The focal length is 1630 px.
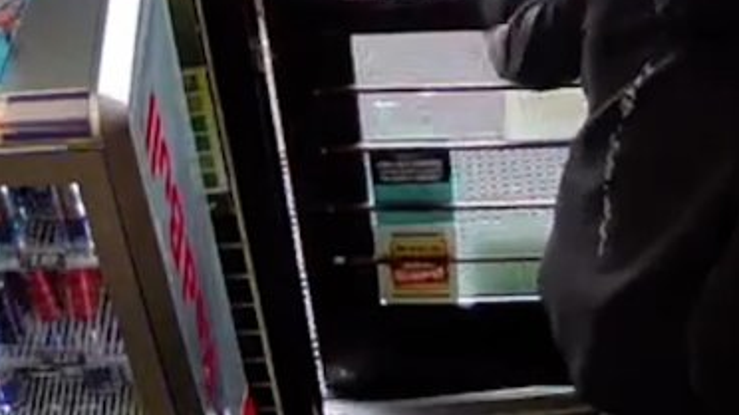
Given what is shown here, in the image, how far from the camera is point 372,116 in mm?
2918

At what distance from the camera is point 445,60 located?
2.84 meters

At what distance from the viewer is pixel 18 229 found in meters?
2.32

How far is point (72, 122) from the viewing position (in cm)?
203

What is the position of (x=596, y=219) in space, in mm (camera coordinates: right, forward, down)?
(303, 2182, 16)

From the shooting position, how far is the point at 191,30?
2.55 metres

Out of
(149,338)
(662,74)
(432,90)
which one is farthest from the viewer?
(432,90)

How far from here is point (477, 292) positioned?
10.6 feet

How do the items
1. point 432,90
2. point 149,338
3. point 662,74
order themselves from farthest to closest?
point 432,90
point 149,338
point 662,74

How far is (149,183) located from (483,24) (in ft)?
2.48

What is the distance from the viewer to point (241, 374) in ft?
9.75

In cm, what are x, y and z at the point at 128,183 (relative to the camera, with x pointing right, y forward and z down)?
(-31, 210, -3)

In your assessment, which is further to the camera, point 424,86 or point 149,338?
point 424,86

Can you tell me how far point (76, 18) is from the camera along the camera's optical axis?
7.01 feet

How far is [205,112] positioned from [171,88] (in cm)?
27

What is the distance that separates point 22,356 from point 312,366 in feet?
2.83

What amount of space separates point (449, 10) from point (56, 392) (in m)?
0.88

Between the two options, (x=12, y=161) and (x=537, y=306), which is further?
(x=537, y=306)

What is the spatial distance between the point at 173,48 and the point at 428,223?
76 cm

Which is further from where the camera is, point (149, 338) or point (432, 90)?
point (432, 90)

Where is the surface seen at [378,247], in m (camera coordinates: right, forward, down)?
(0.02, 3.08, 0.07)

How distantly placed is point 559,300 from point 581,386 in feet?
0.45

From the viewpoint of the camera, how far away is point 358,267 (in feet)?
10.2
